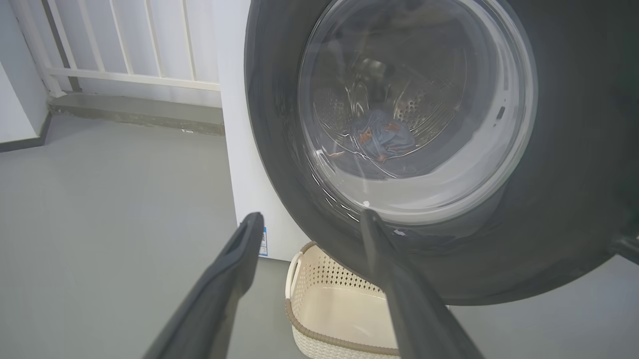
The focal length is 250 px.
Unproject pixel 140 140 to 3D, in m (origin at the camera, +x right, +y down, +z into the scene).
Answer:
(-0.837, -0.161, 1.128)

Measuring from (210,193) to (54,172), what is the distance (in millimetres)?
645

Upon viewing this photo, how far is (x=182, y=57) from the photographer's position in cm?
105.8

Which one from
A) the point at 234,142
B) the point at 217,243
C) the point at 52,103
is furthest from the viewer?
the point at 52,103

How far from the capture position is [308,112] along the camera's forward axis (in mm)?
435

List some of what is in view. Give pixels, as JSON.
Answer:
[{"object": "clothes", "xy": [382, 141]}]

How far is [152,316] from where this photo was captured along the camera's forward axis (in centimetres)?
49.4

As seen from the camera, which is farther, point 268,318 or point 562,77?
point 268,318

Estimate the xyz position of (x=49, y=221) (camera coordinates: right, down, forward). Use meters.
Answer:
(-0.800, 0.137, 0.685)

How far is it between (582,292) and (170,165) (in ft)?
4.660

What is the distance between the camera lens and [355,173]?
479 millimetres

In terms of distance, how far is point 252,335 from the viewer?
48.5 cm

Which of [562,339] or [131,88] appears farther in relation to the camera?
[131,88]

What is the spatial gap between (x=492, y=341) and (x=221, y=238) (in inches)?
27.55

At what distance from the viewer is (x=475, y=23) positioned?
331 millimetres

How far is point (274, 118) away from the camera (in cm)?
41.3

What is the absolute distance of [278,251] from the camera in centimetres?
61.5

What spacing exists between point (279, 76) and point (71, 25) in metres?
1.324
